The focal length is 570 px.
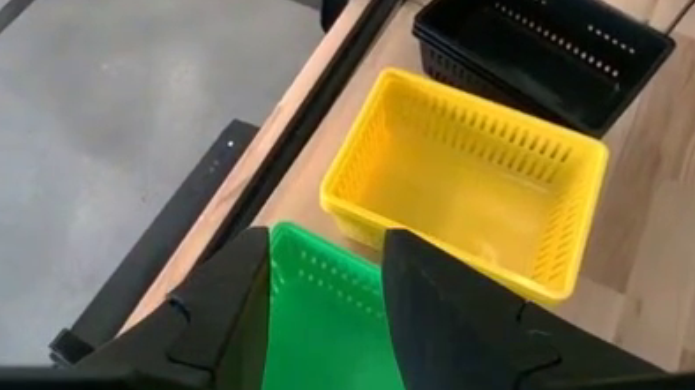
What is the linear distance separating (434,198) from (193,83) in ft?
4.25

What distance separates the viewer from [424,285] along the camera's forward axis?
3.39 inches

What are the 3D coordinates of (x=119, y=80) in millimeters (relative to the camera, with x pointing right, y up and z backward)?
(-663, 331, -1575)

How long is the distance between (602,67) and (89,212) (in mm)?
1252

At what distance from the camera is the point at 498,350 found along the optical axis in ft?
0.22

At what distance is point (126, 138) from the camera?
1.48m

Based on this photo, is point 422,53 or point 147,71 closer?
point 422,53

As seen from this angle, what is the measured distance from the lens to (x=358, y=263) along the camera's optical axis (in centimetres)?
34.0

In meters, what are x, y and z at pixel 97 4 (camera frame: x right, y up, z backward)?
(-0.797, 0.607, -1.708)

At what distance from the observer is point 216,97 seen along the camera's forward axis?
1556 mm

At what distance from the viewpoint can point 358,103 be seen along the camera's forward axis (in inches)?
20.02

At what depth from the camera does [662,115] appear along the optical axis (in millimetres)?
538

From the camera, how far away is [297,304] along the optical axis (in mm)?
388

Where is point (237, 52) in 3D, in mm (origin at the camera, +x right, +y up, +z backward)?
(-327, 421, -1637)

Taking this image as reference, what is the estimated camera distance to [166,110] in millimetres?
1532

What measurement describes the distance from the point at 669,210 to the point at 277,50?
131.4 cm

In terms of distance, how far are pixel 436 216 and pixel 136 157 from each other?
1214 millimetres

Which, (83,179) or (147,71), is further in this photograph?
(147,71)

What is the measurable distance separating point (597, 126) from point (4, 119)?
5.173 ft

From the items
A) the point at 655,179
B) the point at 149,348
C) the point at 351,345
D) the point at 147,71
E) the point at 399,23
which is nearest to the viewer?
the point at 149,348

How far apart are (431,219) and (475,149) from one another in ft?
0.20

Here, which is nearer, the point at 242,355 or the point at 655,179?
the point at 242,355

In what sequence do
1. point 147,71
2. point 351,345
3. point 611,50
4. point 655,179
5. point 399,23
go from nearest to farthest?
point 351,345 → point 611,50 → point 655,179 → point 399,23 → point 147,71
